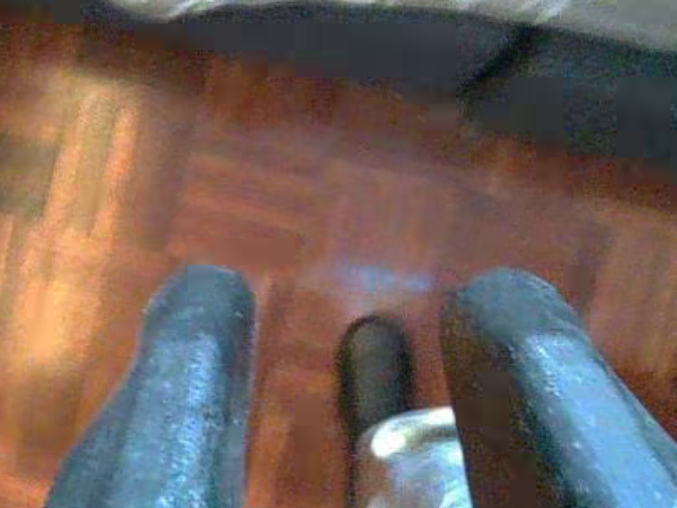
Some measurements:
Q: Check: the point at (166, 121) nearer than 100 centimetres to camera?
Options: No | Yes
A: Yes
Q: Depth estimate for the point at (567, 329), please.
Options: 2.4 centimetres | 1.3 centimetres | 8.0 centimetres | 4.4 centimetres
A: 8.0 centimetres
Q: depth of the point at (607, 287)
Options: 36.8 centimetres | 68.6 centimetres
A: 68.6 centimetres
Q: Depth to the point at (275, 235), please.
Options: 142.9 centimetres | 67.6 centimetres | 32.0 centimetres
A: 67.6 centimetres
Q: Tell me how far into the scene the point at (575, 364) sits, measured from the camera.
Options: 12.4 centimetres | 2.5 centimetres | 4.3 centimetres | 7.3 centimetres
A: 7.3 centimetres
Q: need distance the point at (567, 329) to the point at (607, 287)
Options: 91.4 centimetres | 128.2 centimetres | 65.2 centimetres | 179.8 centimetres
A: 65.2 centimetres
